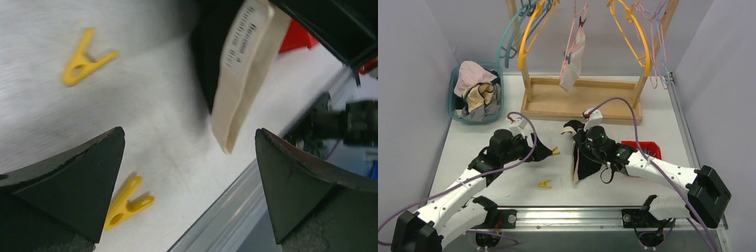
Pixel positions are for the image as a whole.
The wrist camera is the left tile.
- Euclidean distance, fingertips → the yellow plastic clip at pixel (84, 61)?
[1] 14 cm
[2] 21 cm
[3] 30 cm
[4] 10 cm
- 1
